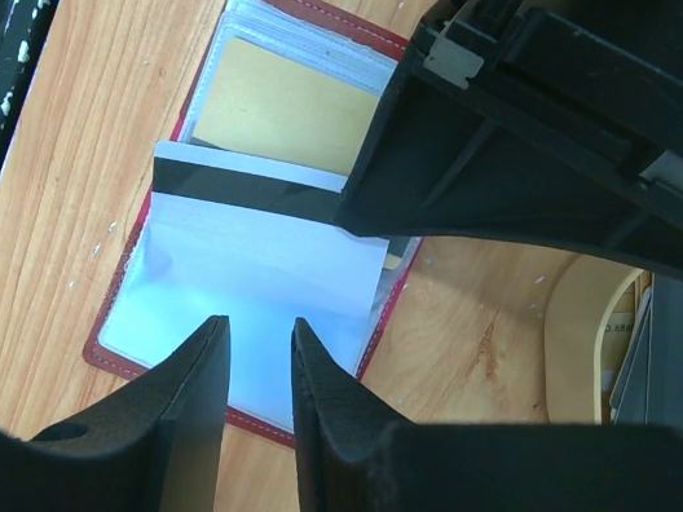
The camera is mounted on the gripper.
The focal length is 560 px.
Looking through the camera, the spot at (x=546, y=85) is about 0.112 metres away.
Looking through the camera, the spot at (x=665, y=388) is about 0.221 metres away.
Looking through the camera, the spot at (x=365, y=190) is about 0.173 metres away.
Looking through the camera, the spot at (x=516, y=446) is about 0.034 metres away.
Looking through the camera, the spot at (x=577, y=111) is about 0.112 metres away.
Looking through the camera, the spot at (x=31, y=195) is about 0.199 metres away.
